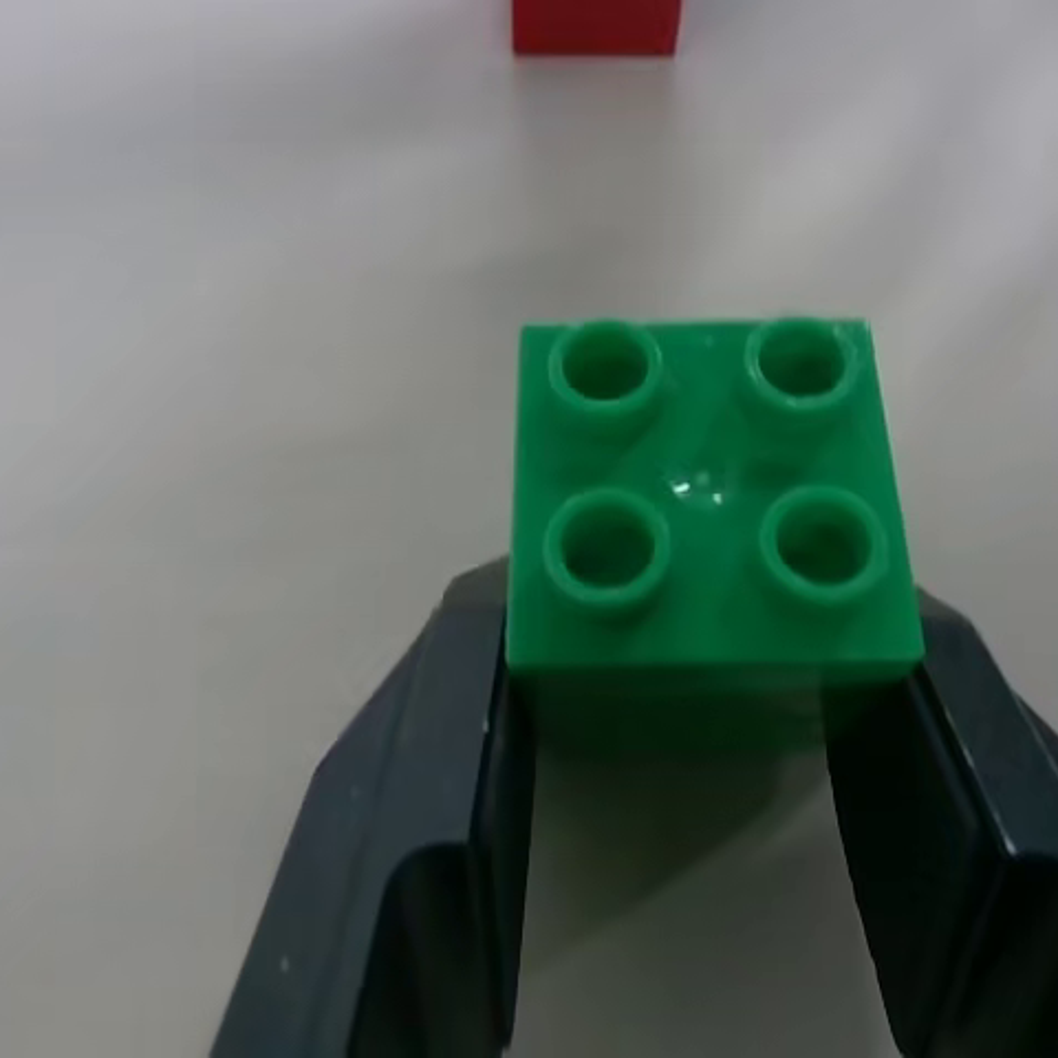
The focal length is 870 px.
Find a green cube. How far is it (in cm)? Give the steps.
Pixel: (710, 594)
Edges: (512, 536), (902, 536)
Size in pixels = 902 − 512 = 390 px
Actual size ≈ 3.2 cm
Depth = focal length × actual size / size in pixels = 870 × 3.2 / 390 = 7.1 cm
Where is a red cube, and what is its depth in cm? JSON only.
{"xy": [616, 34], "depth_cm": 16.1}
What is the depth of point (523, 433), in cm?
7.7
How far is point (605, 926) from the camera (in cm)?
8.7
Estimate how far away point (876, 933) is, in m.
0.074
